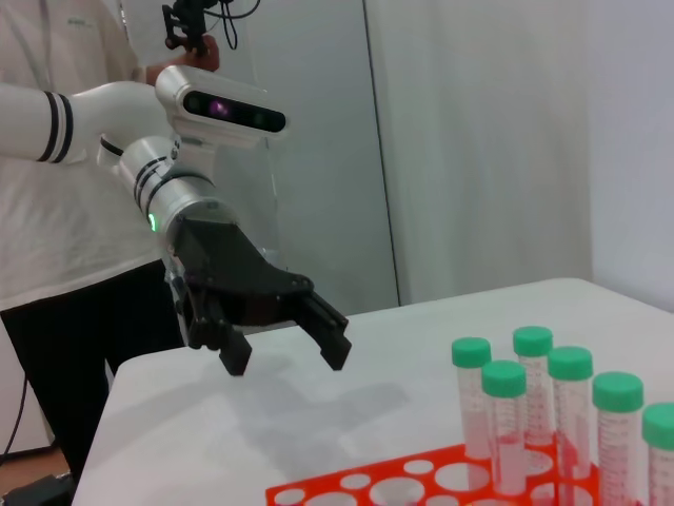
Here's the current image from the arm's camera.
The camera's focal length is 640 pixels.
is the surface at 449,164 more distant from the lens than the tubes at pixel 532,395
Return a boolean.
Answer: true
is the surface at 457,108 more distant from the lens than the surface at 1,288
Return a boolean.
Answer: true
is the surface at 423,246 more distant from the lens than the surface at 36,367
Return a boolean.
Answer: true
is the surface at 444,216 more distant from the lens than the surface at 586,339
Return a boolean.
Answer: true
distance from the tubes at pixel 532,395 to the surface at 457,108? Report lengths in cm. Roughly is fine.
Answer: Around 112 cm.
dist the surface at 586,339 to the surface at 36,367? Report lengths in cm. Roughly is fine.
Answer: About 101 cm, straight-line.
